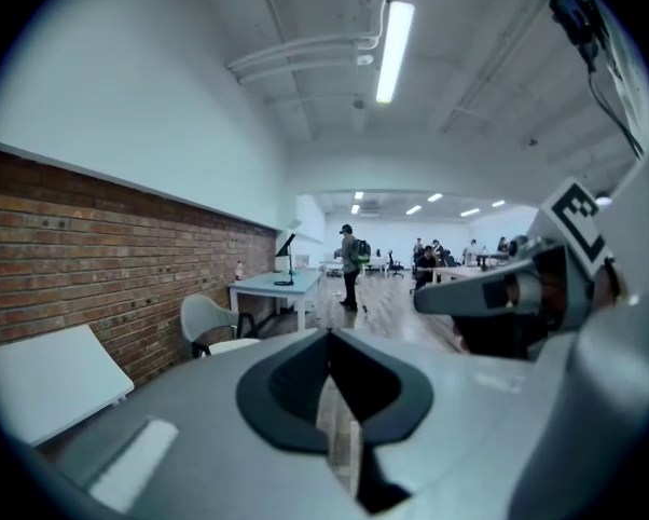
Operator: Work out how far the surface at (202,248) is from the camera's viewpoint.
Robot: around 1.15 metres
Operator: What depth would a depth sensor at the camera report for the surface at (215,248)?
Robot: around 1.30 metres
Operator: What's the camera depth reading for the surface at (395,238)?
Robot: around 5.08 metres
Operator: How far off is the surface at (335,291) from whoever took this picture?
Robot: around 4.07 metres
